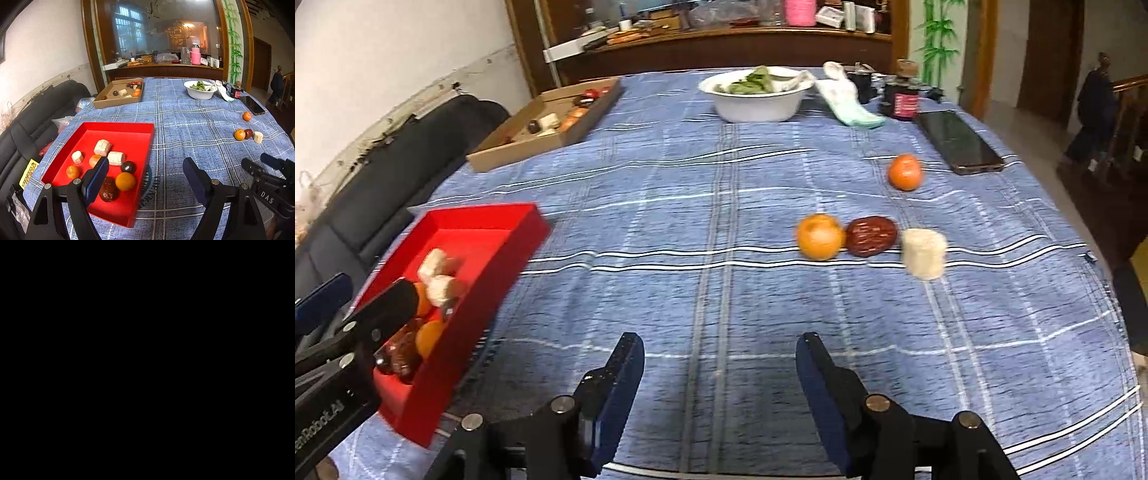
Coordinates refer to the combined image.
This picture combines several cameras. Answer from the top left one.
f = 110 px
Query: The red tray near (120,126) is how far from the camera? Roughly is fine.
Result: 31 cm
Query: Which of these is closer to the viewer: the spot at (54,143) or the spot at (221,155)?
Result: The spot at (221,155)
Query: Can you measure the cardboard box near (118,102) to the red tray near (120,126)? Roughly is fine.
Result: 17 cm
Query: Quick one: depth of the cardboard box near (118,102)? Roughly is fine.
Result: 44 cm
